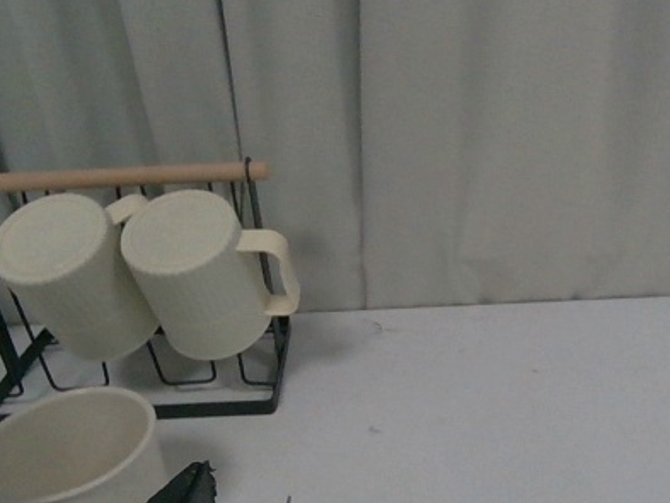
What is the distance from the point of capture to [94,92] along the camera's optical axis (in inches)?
21.93

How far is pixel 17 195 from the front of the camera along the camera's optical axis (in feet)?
1.848

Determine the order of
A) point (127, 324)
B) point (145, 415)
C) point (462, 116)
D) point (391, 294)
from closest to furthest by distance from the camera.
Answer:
1. point (145, 415)
2. point (127, 324)
3. point (462, 116)
4. point (391, 294)

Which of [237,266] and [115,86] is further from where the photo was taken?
[115,86]

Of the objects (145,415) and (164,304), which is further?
(164,304)

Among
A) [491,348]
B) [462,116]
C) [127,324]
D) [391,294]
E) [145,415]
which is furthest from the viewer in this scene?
[391,294]

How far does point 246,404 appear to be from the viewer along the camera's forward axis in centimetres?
53.2

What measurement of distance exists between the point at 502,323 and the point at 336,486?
25.0 cm

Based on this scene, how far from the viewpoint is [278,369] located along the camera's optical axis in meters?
0.565

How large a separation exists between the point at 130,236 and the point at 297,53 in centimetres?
18.3

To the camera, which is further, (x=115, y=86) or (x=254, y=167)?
(x=115, y=86)

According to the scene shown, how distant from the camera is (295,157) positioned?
0.562 meters

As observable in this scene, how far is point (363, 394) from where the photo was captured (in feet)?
1.777

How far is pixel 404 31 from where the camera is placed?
0.502m

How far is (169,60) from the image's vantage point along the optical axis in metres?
0.529

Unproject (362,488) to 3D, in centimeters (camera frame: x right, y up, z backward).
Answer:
(1.8, -16.0, -44.7)

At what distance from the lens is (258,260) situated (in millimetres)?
480

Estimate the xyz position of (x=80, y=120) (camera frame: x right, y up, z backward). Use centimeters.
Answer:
(-19.6, 10.1, -56.2)

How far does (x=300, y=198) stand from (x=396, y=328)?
0.493 feet

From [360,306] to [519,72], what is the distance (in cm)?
25.7

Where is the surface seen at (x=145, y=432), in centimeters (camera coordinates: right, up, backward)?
(-10.6, -10.2, -38.6)

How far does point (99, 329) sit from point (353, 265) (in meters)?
0.230

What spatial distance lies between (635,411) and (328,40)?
362mm
